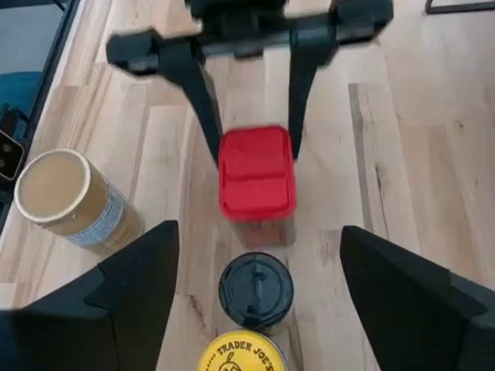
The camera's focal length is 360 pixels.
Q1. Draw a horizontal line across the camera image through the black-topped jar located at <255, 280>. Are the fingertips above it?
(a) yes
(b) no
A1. a

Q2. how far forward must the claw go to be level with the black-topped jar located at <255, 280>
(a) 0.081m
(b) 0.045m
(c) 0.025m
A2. a

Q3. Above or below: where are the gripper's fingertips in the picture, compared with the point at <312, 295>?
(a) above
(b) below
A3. a

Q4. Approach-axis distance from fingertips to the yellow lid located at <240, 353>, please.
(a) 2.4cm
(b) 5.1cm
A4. b

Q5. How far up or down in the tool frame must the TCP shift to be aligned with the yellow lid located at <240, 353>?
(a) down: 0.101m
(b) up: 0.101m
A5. a

